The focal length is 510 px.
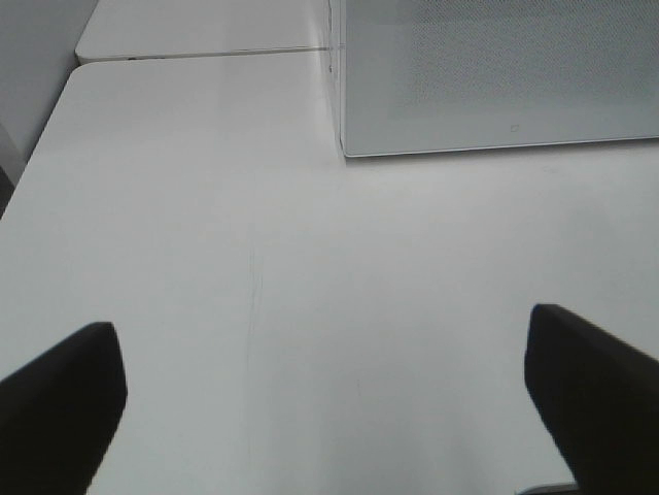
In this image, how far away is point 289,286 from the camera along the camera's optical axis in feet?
1.48

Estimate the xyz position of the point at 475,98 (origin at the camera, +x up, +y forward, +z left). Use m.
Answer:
(0.123, 0.496, -0.143)

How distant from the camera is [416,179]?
0.53m

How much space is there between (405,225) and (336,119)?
154mm

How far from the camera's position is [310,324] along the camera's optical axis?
1.396 feet

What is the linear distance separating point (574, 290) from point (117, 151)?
0.49m

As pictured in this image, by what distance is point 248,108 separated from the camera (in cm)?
62.8

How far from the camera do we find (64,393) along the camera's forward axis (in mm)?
96

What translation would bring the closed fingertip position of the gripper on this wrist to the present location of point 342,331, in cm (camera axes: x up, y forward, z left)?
(-5.6, 29.9, -1.2)

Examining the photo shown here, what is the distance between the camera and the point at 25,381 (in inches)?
3.57

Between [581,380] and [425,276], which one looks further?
[425,276]

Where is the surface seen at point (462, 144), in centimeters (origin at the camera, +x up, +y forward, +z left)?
(8.5, 53.9, -14.3)

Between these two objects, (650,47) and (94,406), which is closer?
(94,406)

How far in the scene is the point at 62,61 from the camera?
691mm

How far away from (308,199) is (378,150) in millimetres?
91

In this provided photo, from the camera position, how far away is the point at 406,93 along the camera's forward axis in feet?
1.58

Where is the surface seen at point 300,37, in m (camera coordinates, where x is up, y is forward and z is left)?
(0.270, 0.736, 0.040)

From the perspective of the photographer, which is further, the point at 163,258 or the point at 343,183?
the point at 343,183

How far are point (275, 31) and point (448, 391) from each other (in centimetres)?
57.4

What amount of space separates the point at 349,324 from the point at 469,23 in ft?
0.90

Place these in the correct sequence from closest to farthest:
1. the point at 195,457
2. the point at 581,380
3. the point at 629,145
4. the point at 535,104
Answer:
1. the point at 581,380
2. the point at 195,457
3. the point at 535,104
4. the point at 629,145

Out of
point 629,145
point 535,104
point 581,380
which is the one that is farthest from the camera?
point 629,145

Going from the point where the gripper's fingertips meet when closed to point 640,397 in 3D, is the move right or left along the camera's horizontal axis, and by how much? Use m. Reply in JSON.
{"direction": "right", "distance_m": 0.051}

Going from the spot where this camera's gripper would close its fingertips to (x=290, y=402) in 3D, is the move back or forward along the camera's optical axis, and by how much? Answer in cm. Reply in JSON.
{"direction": "forward", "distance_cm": 26.1}

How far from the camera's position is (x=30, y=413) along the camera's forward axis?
0.09 metres

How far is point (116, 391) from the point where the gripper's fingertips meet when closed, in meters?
0.05

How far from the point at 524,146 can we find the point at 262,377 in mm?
374
